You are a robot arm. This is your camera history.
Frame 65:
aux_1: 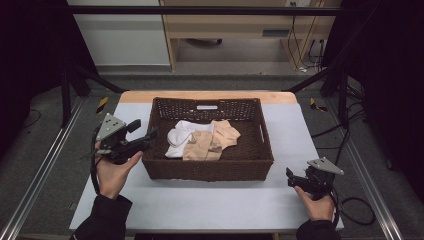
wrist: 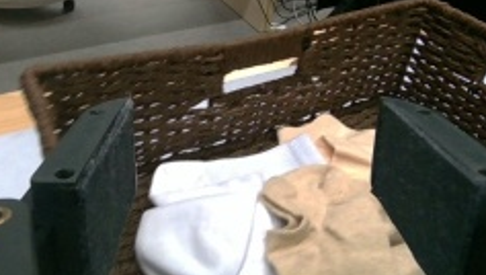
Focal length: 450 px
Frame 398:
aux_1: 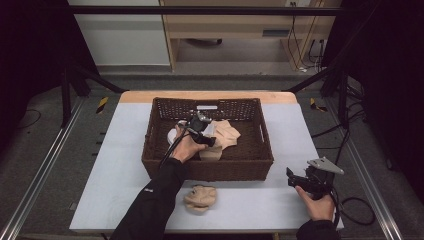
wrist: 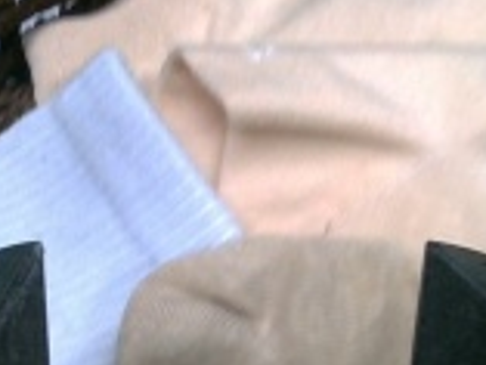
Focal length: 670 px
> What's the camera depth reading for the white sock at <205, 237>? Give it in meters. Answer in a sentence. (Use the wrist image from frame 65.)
Its depth is about 0.313 metres.
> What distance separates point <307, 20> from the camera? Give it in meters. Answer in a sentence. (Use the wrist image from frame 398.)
It's 0.169 metres away.
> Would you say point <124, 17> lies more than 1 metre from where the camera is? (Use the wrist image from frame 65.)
Yep
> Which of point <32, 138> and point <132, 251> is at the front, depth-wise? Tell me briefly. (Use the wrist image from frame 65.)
Point <132, 251>, it seems.
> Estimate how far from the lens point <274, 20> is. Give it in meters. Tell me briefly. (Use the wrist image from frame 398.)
About 0.173 metres from the camera.
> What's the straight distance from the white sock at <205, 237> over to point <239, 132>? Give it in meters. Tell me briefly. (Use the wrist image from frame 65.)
Roughly 0.126 metres in a straight line.
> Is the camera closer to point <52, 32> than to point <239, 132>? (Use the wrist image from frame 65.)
Nope
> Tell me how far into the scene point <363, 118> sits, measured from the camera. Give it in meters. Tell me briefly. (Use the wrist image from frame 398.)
Close to 0.143 metres.
